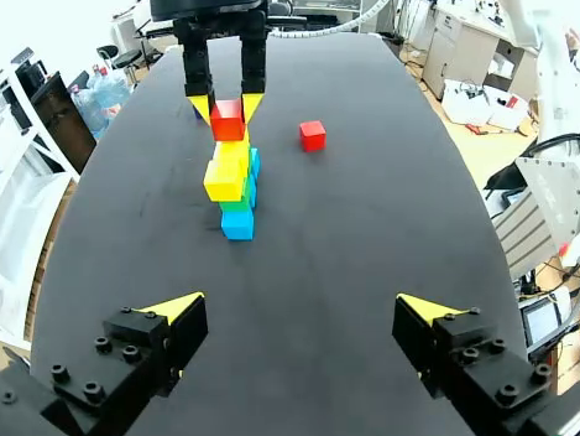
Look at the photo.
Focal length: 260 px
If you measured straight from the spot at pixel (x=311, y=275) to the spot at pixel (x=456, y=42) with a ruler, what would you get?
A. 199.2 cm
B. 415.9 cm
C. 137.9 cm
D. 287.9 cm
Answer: A.
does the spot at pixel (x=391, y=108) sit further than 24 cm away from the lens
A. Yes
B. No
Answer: A.
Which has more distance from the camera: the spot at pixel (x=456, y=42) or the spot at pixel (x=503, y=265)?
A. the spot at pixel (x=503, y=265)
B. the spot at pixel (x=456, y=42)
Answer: B.
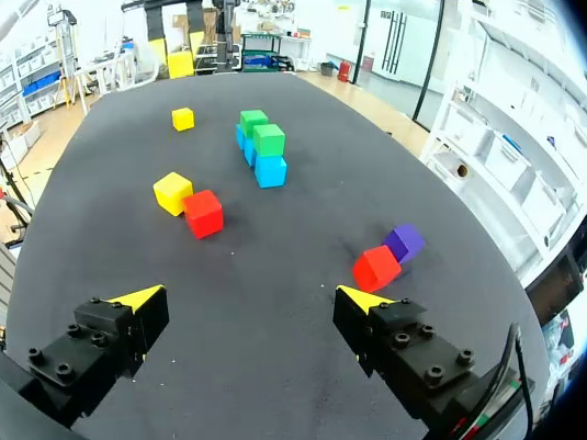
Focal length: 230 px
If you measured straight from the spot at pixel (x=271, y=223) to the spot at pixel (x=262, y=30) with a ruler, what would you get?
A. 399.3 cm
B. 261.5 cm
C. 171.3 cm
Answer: A.
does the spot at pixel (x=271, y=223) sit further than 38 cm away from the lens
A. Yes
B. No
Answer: B.
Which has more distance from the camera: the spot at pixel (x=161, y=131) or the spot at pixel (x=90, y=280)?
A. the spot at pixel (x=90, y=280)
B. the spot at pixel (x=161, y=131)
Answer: B.
